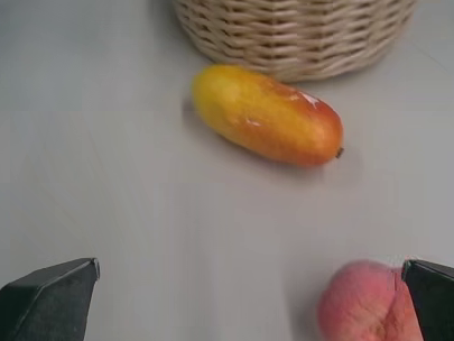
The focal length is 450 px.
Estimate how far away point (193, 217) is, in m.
0.296
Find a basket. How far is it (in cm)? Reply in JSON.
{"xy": [299, 17], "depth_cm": 30.2}
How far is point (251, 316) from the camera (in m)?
0.262
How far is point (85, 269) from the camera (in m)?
0.095
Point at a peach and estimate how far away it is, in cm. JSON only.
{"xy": [371, 316], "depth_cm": 21.2}
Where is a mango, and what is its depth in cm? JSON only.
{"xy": [267, 114], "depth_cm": 27.7}
